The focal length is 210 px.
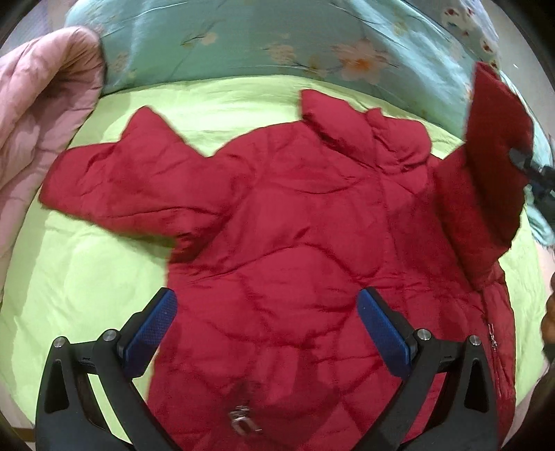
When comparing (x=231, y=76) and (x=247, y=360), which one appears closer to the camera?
(x=247, y=360)

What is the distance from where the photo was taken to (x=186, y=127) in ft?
0.985

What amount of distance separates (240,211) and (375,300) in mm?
129

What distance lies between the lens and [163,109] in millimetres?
318

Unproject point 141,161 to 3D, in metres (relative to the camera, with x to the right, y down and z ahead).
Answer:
(-0.119, -0.062, 0.171)

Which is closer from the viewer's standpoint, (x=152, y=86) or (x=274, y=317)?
(x=274, y=317)

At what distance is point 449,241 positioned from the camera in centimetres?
21.5

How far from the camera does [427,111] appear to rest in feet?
1.071

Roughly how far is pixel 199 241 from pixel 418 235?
0.838 feet

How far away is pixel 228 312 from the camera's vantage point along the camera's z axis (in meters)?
0.156

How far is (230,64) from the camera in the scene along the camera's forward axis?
31.7 centimetres

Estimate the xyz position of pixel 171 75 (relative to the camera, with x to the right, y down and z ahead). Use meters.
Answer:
(-0.197, -0.312, 0.326)

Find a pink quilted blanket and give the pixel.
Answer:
(38, 114)

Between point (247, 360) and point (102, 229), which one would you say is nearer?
point (247, 360)

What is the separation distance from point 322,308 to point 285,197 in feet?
0.355

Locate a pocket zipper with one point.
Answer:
(492, 336)

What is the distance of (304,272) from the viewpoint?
17.6 cm

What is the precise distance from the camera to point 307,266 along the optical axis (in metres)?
0.178

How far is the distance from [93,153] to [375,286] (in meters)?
0.427
